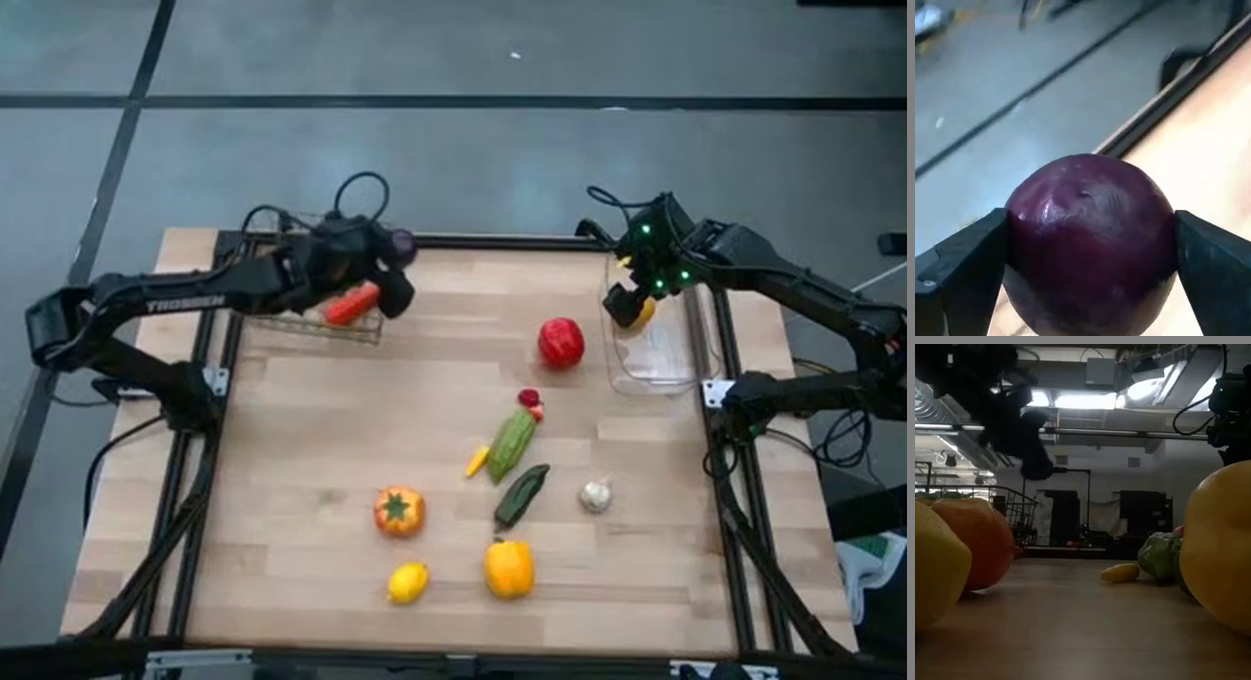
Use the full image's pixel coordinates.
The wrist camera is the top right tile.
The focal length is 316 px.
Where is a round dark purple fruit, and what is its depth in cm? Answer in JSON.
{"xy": [1090, 239], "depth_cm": 8.7}
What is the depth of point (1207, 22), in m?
2.231
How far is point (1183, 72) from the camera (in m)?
0.463
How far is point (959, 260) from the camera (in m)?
0.070
